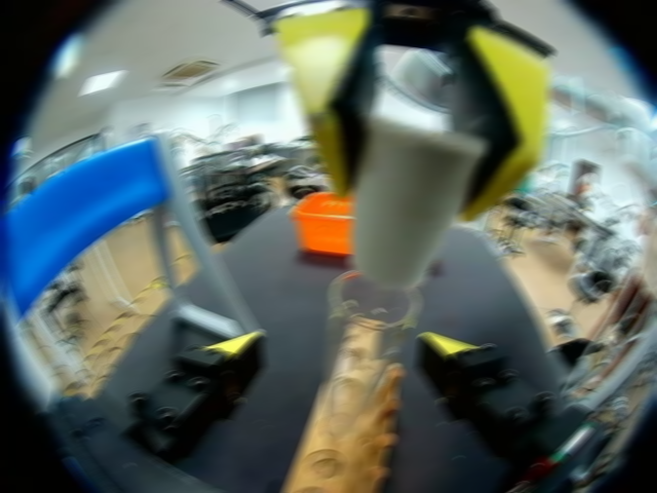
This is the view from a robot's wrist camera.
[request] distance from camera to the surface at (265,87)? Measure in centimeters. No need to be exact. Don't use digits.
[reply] Four hundred fourteen centimetres.
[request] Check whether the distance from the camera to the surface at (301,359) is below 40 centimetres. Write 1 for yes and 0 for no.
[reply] 1
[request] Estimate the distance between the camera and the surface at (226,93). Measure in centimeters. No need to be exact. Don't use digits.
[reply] Four hundred twelve centimetres.
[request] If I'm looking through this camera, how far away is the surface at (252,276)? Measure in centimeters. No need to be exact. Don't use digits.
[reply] Thirty-nine centimetres.
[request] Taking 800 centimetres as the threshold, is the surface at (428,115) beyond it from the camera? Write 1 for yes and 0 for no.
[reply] 0
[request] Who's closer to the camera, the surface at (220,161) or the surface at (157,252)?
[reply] The surface at (157,252).
